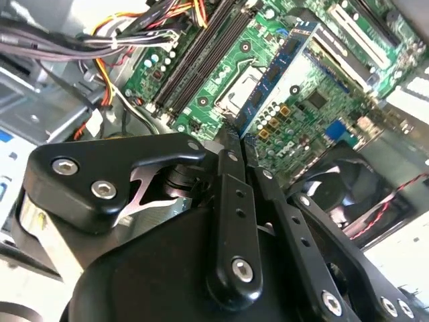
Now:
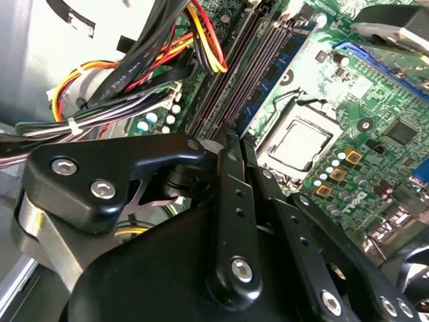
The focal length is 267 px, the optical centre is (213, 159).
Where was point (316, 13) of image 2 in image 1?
[267, 8]
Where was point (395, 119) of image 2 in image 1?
[314, 89]
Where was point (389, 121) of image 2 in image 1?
[310, 89]
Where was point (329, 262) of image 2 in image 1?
on the gripper
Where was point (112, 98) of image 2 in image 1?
[138, 31]
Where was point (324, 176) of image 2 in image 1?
[265, 122]
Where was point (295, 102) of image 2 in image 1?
[250, 64]
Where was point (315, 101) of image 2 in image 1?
[263, 67]
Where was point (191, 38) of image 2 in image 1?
[190, 5]
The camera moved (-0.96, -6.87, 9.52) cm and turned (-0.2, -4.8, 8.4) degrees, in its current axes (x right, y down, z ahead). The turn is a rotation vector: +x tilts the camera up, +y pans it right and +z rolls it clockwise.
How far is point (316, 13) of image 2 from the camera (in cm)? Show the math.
Match in image 1: (267, 8)
Lens distortion: small
With the camera's turn undone = (267, 8) rotated by (0.2, 4.8, -8.4) degrees = (267, -4)
Shift in x = 267 - 316 = -49 px
Pixels from centre = 267 - 213 = 54 px
Depth = (focal length · move right - pixels from centre · move ahead) / shift = (267 · (-0.96) - 54 · 9.52) / (-49) = (-256.32 - 514.08) / (-49) = -770.4 / (-49) = 15.7 cm
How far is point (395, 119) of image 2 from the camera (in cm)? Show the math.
Match in image 1: (314, 89)
Lens distortion: small
With the camera's turn undone = (314, 89) rotated by (0.2, 4.8, -8.4) degrees = (329, 69)
Shift in x = 329 - 395 = -66 px
Pixels from centre = 329 - 213 = 116 px
Depth = (focal length · move right - pixels from centre · move ahead) / shift = (267 · (-0.96) - 116 · 9.52) / (-66) = (-256.32 - 1104.32) / (-66) = -1360.64 / (-66) = 20.6 cm
